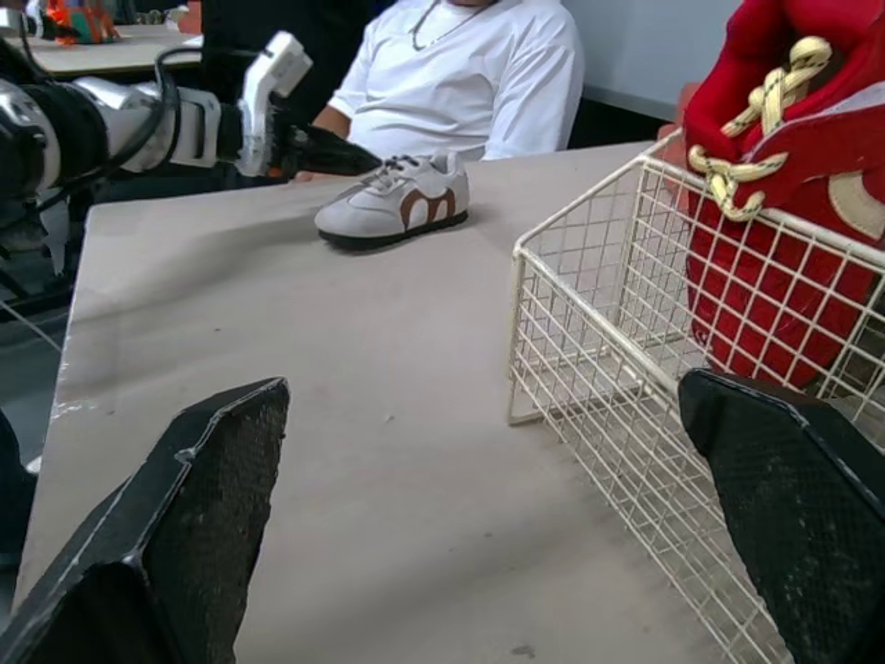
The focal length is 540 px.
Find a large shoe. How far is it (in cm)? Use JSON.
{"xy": [412, 197], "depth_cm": 49.0}
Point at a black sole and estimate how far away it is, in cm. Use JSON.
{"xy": [349, 242], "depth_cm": 48.5}
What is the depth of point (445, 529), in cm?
24.6
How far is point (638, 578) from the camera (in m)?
0.226
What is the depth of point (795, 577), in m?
0.071
